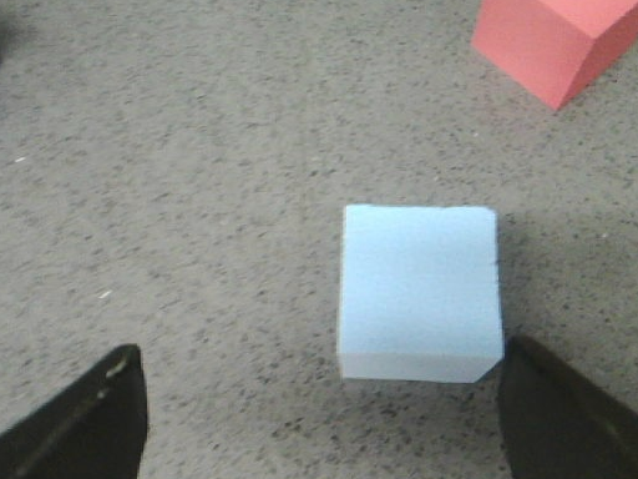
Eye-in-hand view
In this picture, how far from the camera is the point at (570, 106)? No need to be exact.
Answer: The depth is 32 cm.
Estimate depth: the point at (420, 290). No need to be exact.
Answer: 23 cm.
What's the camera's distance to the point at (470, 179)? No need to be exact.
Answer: The point at (470, 179) sits about 31 cm away.
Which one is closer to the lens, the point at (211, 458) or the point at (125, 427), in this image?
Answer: The point at (125, 427) is in front.
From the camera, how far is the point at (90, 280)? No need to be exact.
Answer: Estimated at 31 cm.
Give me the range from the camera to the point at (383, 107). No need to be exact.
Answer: It's roughly 33 cm from the lens.
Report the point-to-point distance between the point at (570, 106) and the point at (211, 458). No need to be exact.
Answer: Around 25 cm, point to point.
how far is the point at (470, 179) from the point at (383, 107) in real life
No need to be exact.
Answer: Roughly 6 cm in a straight line.
